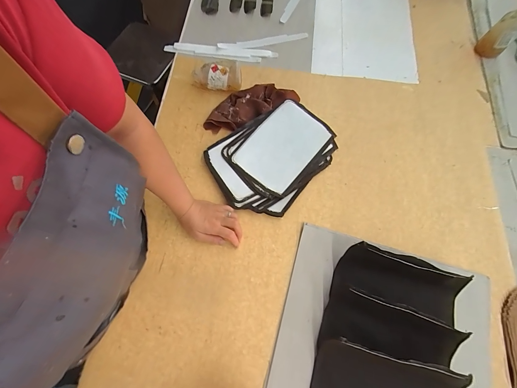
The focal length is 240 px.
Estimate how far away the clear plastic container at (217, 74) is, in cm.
60.4
